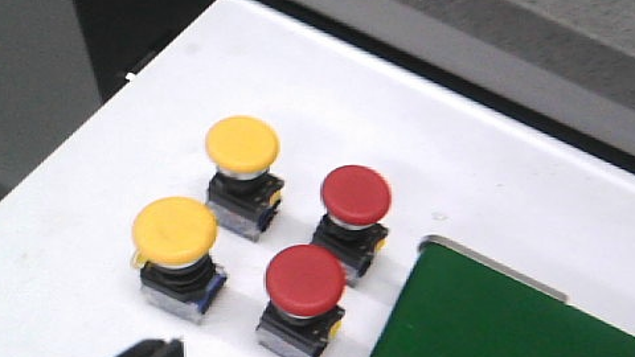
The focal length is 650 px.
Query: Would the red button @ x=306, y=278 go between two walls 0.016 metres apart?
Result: No
